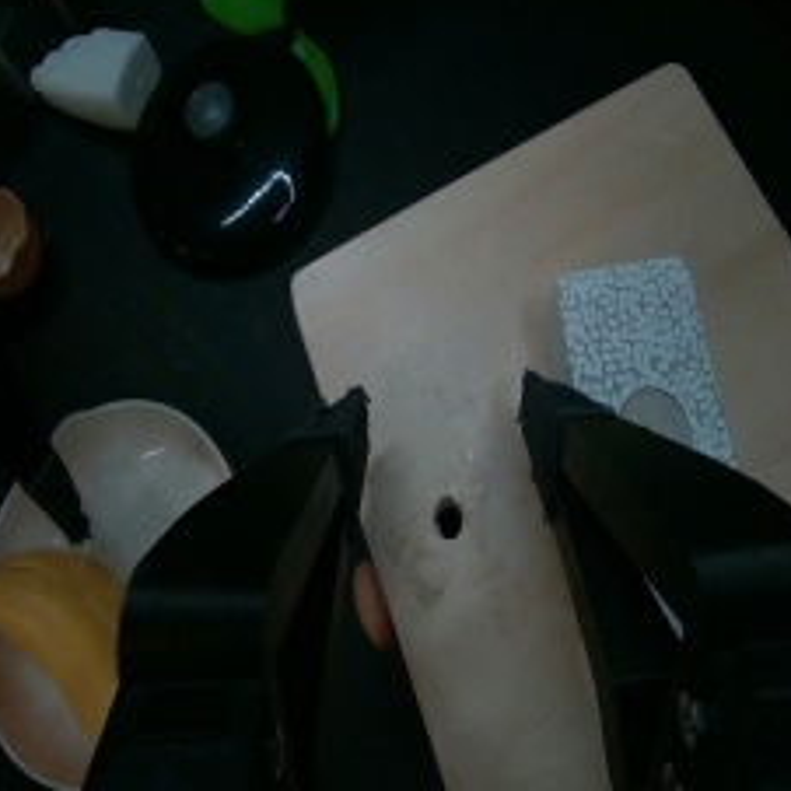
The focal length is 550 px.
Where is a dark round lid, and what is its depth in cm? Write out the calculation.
Pixel: (229, 169)
Edges: (134, 157), (327, 157)
Size in the image = 327 − 134 = 193 px
True size ≈ 10.8 cm
Distance from the camera = focal length × true size ÷ size in the image = 550 × 10.8 ÷ 193 = 30.8 cm
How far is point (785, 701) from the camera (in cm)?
6.6
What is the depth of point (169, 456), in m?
0.260
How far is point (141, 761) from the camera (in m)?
0.065
